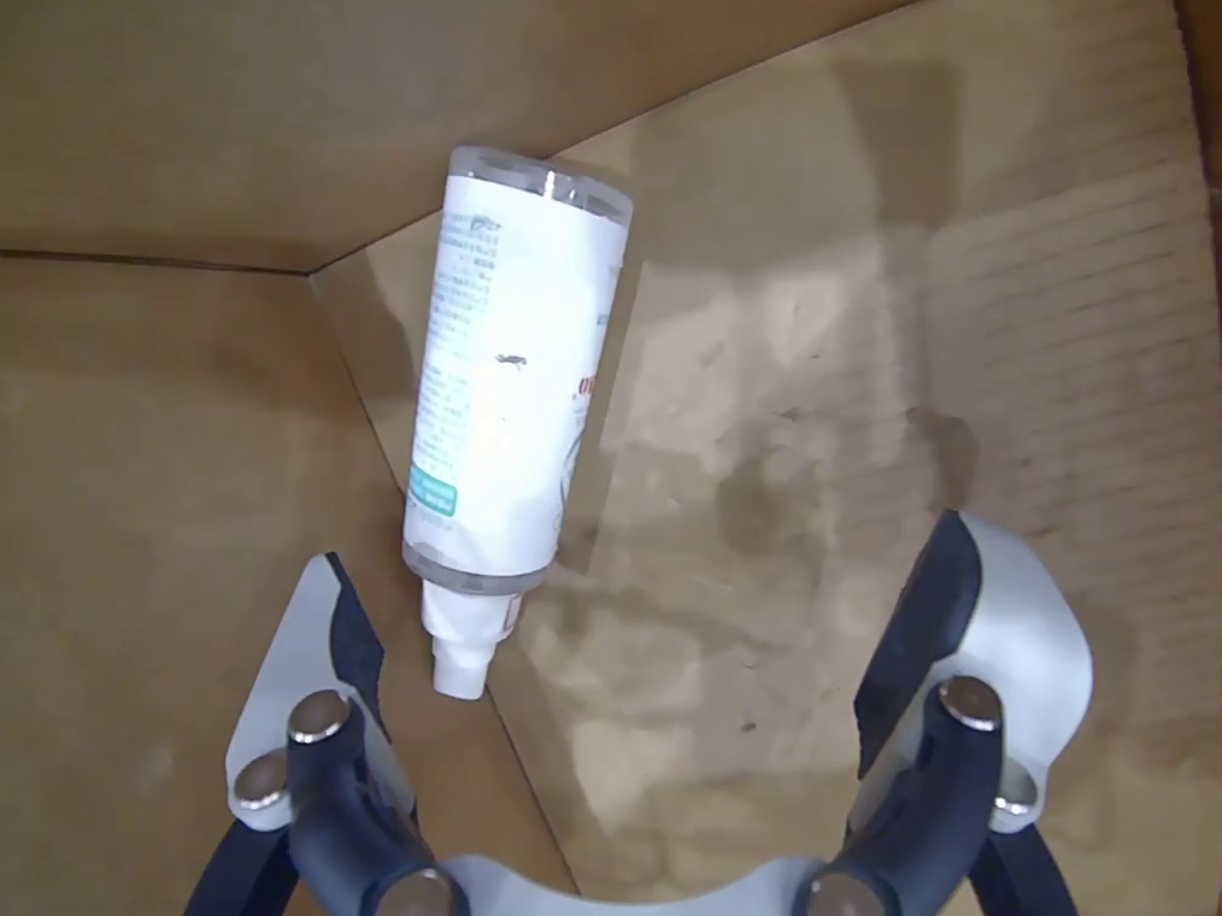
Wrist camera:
[request] Does the small white plastic bottle at (512, 379) surpass 0.02 m in width? (yes/no)
[reply] Yes.
[request] Depth reading at the small white plastic bottle at (512, 379) (metres)?
[reply] 0.133 m.
